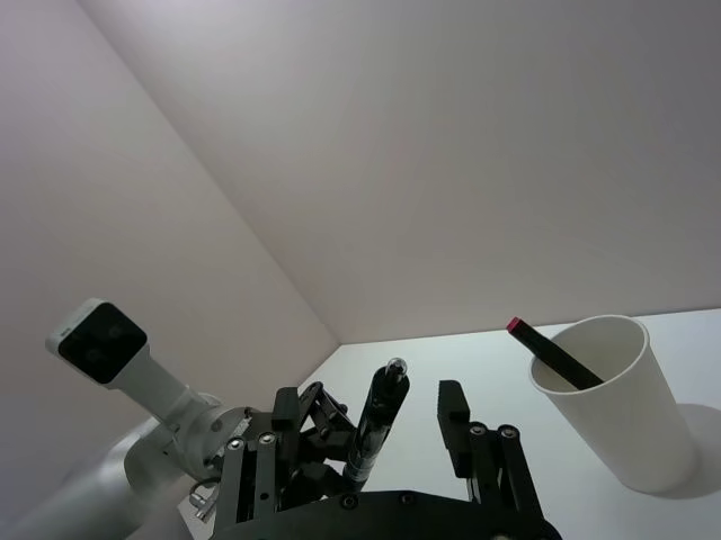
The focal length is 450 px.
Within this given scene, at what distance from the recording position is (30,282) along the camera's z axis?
70.9cm

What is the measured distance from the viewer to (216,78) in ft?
2.408

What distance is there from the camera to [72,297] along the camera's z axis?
747 millimetres

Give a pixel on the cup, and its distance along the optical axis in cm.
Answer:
(614, 416), 29.4 cm

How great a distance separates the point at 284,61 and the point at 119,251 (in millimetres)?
456

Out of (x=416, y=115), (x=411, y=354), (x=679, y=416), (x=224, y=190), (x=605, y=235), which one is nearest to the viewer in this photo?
(x=679, y=416)

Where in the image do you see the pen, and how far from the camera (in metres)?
(559, 358), 0.341 metres

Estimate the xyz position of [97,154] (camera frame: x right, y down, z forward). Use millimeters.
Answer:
(-469, -210, 793)

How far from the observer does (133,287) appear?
2.653 ft

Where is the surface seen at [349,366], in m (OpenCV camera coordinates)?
(-0.016, 0.195, 0.910)

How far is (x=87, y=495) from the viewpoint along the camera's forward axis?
0.370m

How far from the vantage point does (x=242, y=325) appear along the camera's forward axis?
0.929 m

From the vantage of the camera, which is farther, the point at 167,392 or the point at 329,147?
the point at 329,147

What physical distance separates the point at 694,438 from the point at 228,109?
766mm

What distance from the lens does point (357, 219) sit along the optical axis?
726 millimetres

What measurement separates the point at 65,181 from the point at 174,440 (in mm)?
607

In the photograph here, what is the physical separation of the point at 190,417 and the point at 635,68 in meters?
0.461

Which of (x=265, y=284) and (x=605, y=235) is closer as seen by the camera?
(x=605, y=235)

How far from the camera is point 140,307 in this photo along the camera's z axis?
0.812 meters
